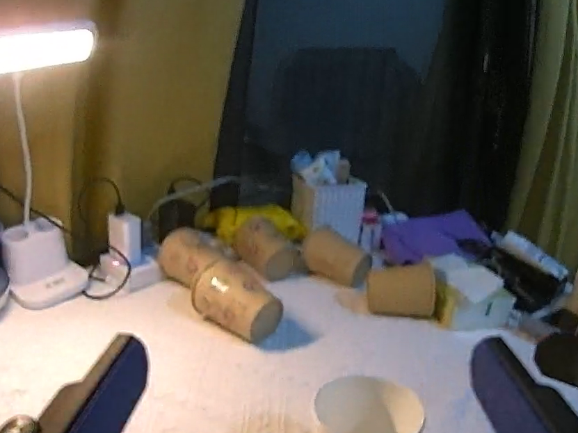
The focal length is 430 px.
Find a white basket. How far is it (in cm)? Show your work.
Location: (334, 204)
Edge pixels: (292, 206), (363, 211)
Apparent span = sqrt((363 - 292)**2 + (211 - 206)**2) = 71 px
True span ~ 12.0 cm
Depth = focal length * true span / apparent span = 430 * 12.0 / 71 = 72.7 cm
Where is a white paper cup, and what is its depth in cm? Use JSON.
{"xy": [368, 420], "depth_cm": 27.9}
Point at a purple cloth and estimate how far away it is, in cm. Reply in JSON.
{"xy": [434, 235], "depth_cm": 73.3}
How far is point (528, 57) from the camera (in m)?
1.122
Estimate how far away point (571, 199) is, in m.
1.119
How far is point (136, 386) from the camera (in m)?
0.105
